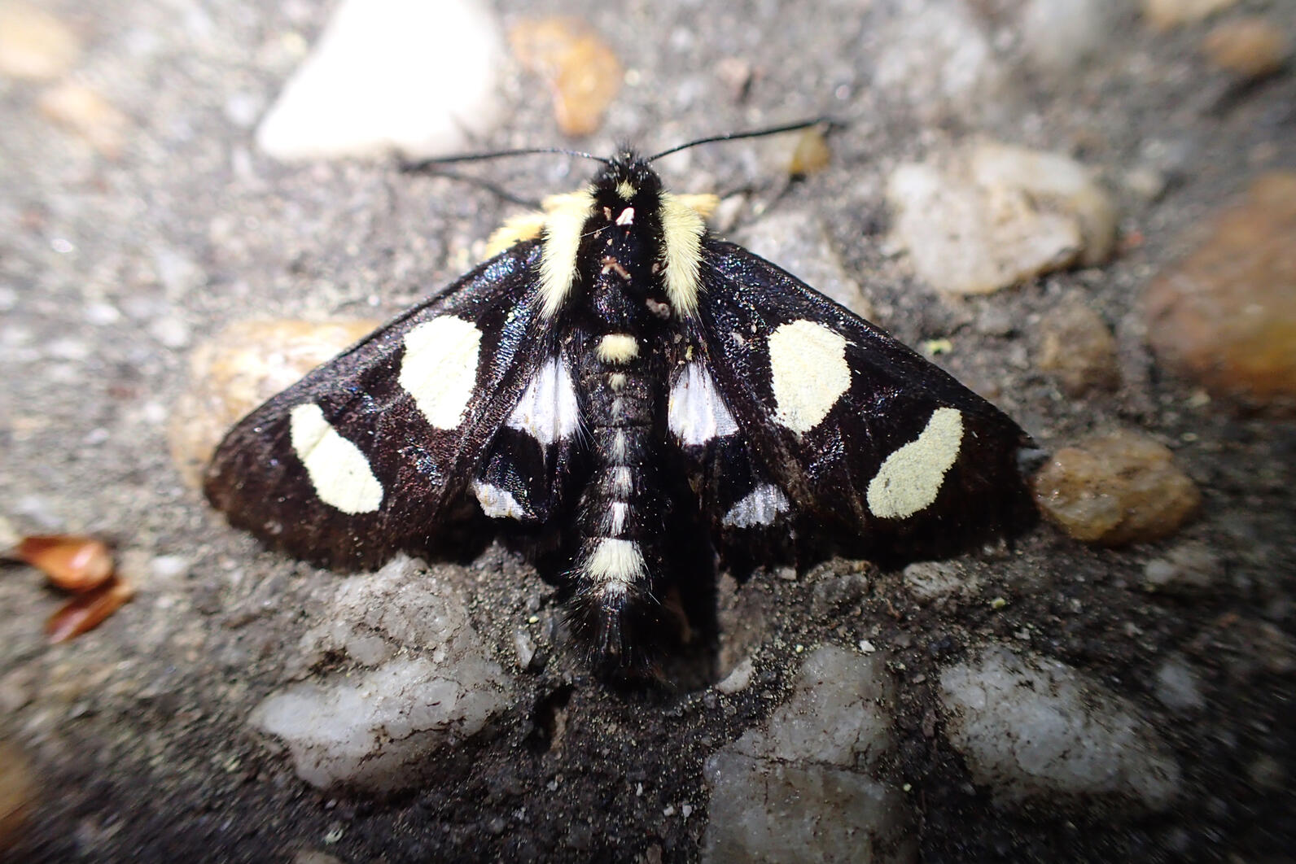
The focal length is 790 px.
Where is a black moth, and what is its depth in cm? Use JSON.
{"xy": [628, 421], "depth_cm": 2.9}
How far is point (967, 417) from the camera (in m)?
0.028
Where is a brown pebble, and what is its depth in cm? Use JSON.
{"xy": [247, 378], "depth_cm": 3.2}
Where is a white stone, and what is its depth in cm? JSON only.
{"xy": [394, 686], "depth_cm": 2.7}
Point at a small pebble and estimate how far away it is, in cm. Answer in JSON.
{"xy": [998, 218], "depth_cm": 3.3}
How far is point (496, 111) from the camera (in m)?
0.036
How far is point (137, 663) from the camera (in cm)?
2.9
